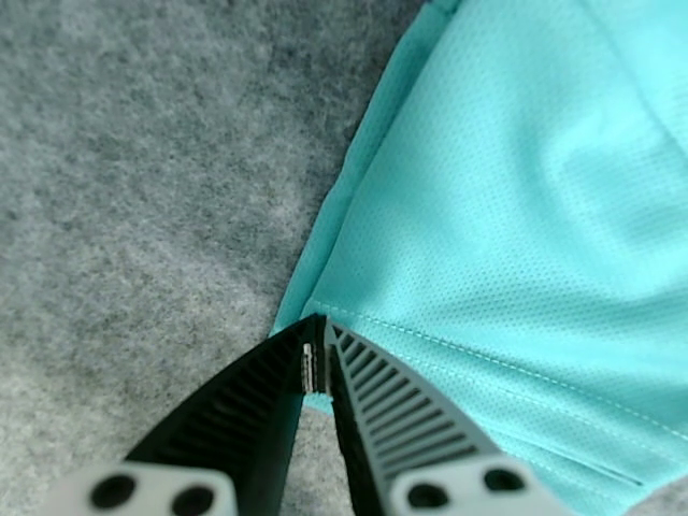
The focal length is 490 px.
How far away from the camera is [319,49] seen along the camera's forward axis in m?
0.10

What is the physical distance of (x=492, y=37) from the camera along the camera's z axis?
101mm

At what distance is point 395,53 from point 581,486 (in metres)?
0.13

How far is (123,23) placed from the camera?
0.319 ft

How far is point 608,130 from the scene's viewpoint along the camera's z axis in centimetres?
10.9

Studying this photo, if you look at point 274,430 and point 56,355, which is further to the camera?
point 56,355

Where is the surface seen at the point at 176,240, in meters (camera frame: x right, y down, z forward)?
(-0.038, -0.003, 0.116)

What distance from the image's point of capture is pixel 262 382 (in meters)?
0.10

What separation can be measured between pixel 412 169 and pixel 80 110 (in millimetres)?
73

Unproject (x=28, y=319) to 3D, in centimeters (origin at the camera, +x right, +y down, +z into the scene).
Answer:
(-7.9, 1.7, 12.6)

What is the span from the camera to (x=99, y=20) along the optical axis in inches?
3.82

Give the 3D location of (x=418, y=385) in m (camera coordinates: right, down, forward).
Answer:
(0.017, 0.027, 0.099)

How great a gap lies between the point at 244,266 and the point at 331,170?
3.2 centimetres

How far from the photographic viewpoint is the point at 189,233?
115 mm

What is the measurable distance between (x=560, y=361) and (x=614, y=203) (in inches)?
1.74

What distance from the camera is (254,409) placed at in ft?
0.31

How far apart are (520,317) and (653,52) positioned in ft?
0.21

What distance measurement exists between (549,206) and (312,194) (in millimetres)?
56

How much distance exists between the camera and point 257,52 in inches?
3.91
